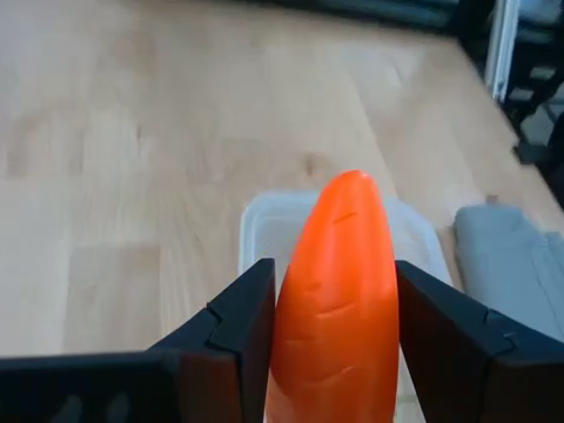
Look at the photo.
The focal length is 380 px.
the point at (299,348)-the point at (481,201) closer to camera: point at (299,348)
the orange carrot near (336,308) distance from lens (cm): 8.6
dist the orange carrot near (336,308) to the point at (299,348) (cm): 1.3
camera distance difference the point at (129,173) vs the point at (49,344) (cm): 6.4
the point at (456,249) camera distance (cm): 28.7
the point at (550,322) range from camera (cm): 26.0
